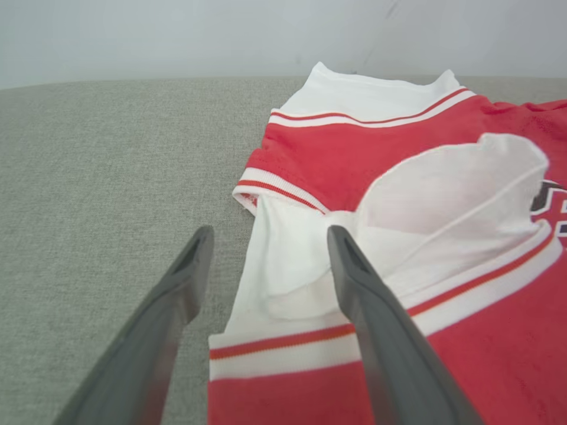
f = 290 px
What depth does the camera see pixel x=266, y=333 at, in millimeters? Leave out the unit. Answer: 108
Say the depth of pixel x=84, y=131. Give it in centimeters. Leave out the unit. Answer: 20.8
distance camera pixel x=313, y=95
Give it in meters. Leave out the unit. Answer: 0.236
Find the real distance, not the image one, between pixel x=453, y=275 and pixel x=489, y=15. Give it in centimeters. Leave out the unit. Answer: 43.6
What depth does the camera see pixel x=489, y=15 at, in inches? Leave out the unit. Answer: 15.0
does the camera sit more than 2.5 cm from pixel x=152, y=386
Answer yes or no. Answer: Yes.
